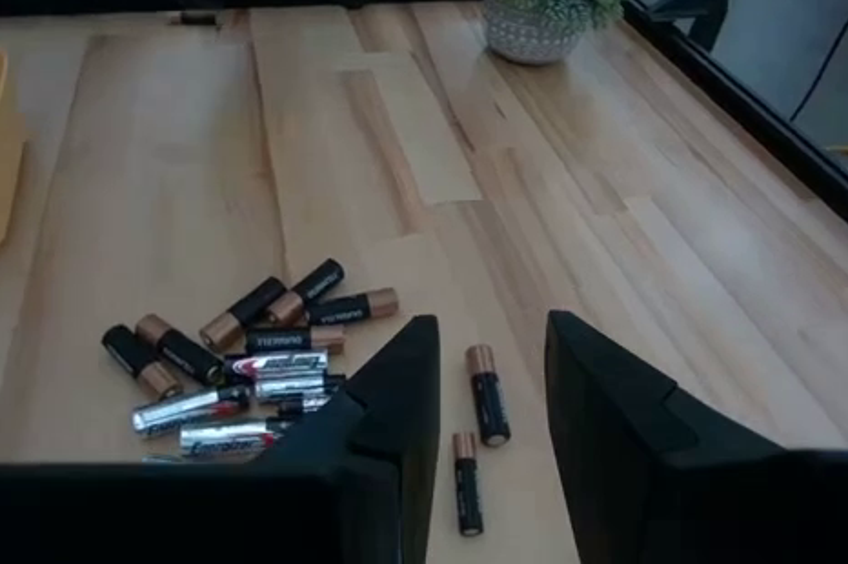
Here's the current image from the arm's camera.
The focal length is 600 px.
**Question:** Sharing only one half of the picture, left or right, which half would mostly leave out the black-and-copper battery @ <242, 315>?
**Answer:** right

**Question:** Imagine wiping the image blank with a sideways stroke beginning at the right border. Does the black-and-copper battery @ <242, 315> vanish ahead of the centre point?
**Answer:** no

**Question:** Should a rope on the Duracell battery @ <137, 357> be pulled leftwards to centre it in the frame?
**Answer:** no

